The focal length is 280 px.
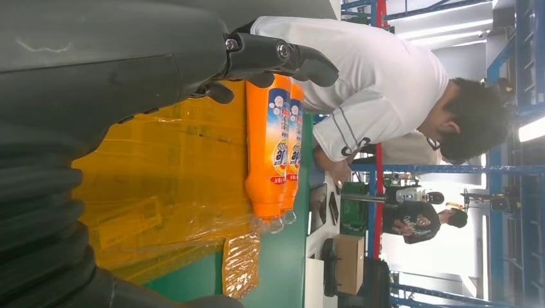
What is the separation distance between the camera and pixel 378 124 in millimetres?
733

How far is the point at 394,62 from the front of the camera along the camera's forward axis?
2.332 ft

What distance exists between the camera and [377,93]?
72.1 centimetres
